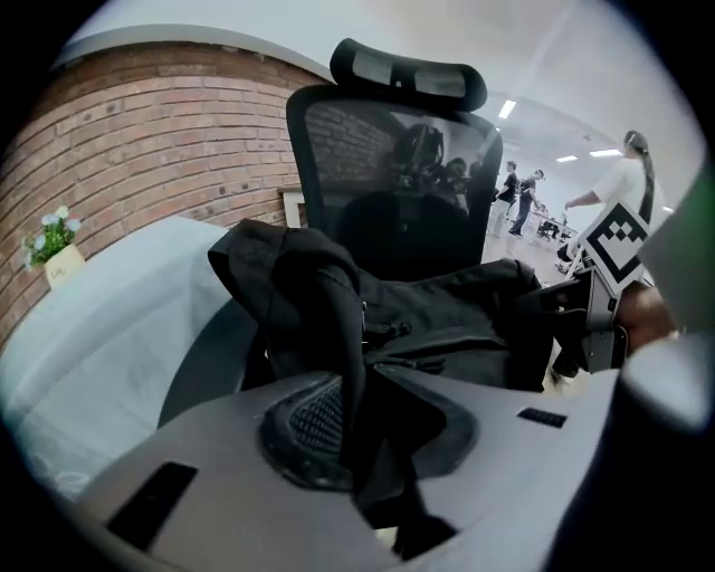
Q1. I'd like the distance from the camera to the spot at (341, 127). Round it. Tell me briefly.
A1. Approximately 26 cm.

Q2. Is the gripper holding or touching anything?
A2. The gripper seems to be touching or holding a black strap of the bag on the chair.

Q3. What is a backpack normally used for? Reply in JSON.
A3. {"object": "backpack", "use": "carrying belongings"}

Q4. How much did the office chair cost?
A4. Can't tell from the photo.

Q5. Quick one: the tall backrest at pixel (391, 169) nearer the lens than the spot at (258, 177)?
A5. yes

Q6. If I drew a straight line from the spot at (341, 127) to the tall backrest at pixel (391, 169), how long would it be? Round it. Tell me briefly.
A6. Around 13 cm.

